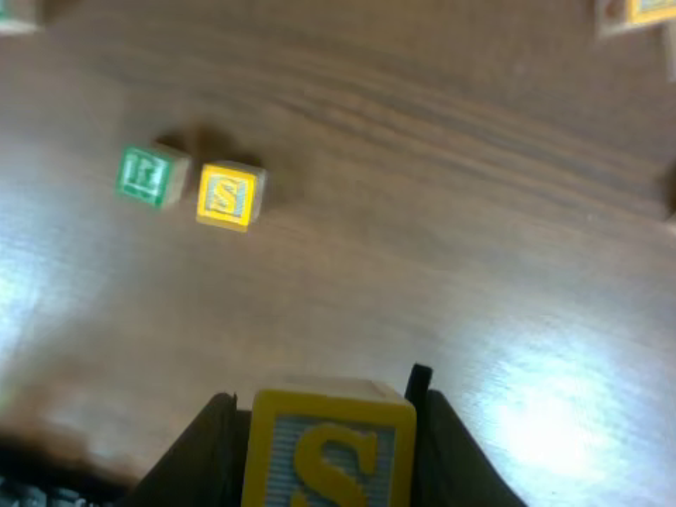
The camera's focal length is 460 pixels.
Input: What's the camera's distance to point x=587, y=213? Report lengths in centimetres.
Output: 28.3
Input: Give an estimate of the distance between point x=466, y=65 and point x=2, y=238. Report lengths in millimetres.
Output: 329
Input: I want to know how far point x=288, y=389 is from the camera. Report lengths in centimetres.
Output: 7.5
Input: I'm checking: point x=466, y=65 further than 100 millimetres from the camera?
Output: Yes.
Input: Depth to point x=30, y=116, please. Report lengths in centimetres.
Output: 28.0
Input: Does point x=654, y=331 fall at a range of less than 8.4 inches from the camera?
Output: No.
